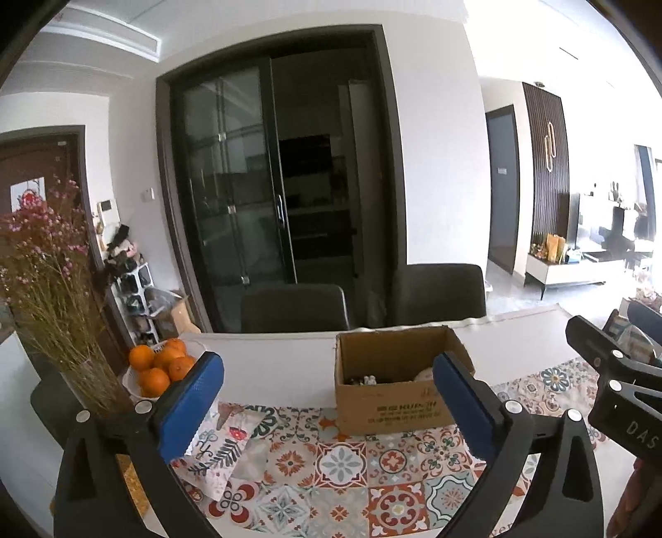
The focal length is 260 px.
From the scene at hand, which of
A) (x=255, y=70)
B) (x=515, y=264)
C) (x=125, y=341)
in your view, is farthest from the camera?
(x=515, y=264)

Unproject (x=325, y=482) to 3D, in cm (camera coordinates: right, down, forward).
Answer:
(-0.4, 34.0, 33.1)

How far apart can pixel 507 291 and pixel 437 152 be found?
73.29 inches

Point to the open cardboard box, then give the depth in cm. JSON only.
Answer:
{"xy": [393, 407], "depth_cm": 37.1}

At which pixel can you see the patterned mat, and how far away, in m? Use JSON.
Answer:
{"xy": [331, 467], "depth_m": 0.360}

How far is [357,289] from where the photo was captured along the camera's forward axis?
1.871m

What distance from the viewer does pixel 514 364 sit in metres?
0.502

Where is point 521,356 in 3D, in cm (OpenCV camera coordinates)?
(52.3, 20.3, 51.7)

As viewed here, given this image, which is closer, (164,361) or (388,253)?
(164,361)

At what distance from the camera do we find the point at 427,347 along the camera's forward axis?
1.597 feet

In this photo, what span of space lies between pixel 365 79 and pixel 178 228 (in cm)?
163.1

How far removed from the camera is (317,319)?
0.808m

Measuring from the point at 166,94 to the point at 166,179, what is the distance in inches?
26.57

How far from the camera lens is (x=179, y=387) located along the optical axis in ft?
0.263

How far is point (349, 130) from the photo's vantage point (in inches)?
56.58

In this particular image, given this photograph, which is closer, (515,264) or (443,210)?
(443,210)

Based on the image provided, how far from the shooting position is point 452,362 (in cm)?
9.8

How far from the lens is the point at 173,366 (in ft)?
1.584

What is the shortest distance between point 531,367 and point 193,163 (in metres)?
2.020
